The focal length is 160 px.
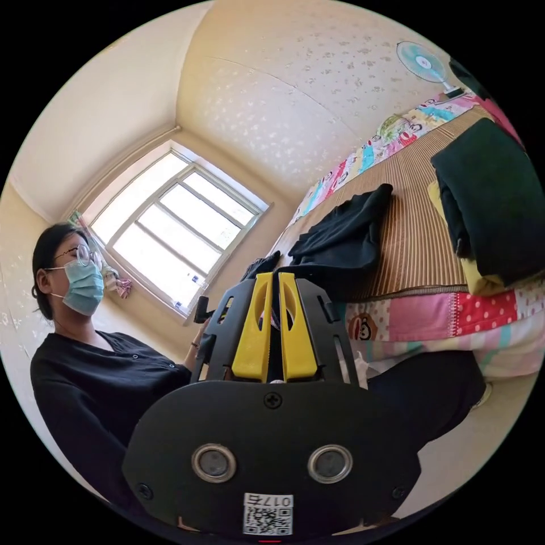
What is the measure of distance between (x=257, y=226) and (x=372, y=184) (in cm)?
197.8

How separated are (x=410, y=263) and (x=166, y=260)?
259.6 cm

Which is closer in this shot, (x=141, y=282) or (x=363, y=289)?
(x=363, y=289)

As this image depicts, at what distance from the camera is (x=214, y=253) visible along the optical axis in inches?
92.37

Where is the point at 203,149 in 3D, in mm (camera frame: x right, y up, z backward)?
(-1259, 2350, -2150)

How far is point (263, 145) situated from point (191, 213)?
157.2cm

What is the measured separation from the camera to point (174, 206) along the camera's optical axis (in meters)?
2.188

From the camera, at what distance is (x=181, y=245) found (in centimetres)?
217.3

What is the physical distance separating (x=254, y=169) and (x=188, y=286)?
2226 mm

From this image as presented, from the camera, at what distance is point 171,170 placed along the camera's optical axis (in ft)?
7.182

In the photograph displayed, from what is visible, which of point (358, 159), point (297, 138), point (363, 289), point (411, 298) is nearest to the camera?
point (411, 298)

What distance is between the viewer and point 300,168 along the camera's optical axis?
2.029 meters

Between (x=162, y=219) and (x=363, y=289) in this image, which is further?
(x=162, y=219)

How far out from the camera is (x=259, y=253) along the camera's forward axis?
7.922 feet

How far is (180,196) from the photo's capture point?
224.1cm

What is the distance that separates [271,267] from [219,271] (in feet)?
4.032

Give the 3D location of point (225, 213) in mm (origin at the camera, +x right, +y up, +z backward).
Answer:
(-798, 1100, -2486)

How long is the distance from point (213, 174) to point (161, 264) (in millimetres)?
1826

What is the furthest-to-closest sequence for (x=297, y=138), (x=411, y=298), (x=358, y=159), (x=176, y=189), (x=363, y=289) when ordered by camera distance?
(x=176, y=189) > (x=297, y=138) > (x=358, y=159) > (x=363, y=289) > (x=411, y=298)

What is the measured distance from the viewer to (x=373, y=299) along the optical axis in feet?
1.200

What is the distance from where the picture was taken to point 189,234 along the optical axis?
2.236 meters

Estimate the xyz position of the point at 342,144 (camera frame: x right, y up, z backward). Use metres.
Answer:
(0.843, 1.628, -1.410)

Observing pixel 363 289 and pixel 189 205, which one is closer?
pixel 363 289
